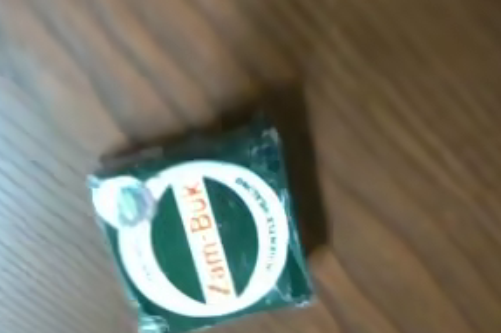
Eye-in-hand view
A grasp on the green packet requires a jaw opening of about 60 millimetres.
